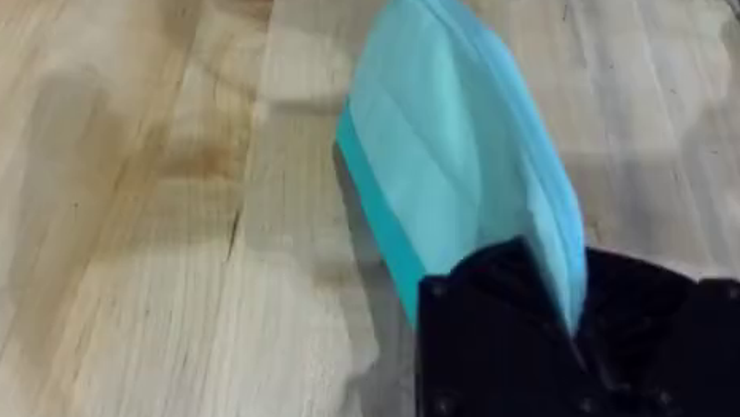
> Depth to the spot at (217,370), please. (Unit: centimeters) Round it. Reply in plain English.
From the lens, the spot at (217,370) is about 28 cm away.
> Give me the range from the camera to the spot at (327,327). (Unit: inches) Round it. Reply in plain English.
The camera is separated from the spot at (327,327) by 12 in.
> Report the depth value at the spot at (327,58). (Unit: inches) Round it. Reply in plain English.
The spot at (327,58) is at a depth of 15 in.
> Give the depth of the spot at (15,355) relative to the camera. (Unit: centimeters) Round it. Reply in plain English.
The camera is separated from the spot at (15,355) by 28 cm.
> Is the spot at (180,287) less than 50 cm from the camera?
yes
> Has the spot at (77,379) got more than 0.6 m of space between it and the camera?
no
